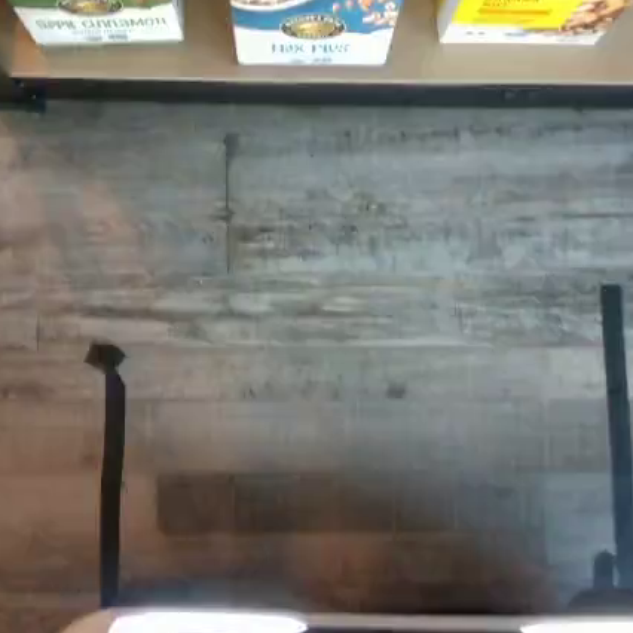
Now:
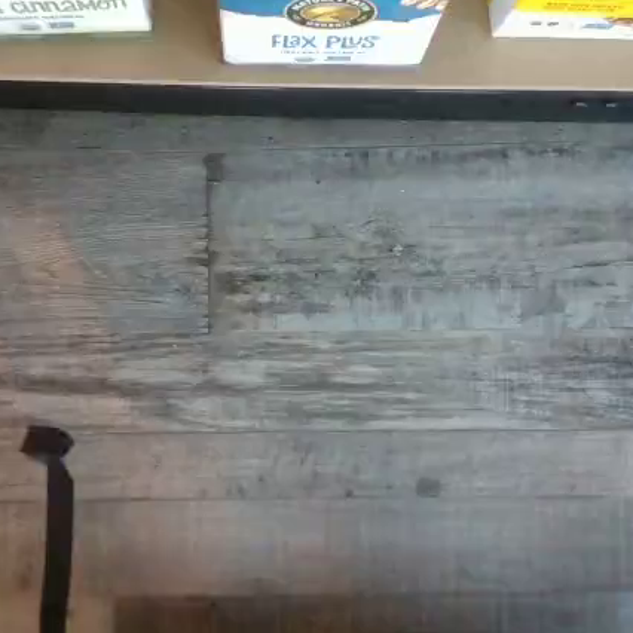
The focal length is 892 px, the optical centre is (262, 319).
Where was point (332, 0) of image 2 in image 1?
[313, 19]
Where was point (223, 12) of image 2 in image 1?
[236, 28]
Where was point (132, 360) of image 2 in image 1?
[169, 293]
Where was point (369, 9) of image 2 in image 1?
[340, 25]
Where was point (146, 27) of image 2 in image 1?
[180, 38]
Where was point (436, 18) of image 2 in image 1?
[390, 31]
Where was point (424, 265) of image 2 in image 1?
[393, 220]
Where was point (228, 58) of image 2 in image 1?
[240, 61]
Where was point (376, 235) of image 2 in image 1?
[356, 196]
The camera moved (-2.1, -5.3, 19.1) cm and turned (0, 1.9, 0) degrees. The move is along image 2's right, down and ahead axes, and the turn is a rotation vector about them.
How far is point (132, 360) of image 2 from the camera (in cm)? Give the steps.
Match in image 1: (169, 293)
Lens distortion: small
Corrected for the turn = (169, 293) rotated by (0, -1.9, 0) degrees = (139, 293)
Disparity in y = 293 - 360 = -67 px
Pixels from centre = 293 - 319 = -26 px
Depth = (focal length * move down - pixels from centre * move ahead) / disparity = (892 * (-5.3) - (-26) * 19.1) / (-67) = (-4727.6 - (-496.6)) / (-67) = -4231 / (-67) = 63.1 cm
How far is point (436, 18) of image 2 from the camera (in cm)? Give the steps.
Match in image 1: (390, 31)
Lens distortion: small
Corrected for the turn = (390, 31) rotated by (0, -1.9, 0) degrees = (360, 32)
Disparity in x = 360 - 436 = -76 px
Pixels from centre = 360 - 262 = 98 px
Depth = (focal length * move right - pixels from centre * move ahead) / disparity = (892 * (-2.1) - 98 * 19.1) / (-76) = (-1873.2 - 1871.8) / (-76) = -3745 / (-76) = 49.3 cm
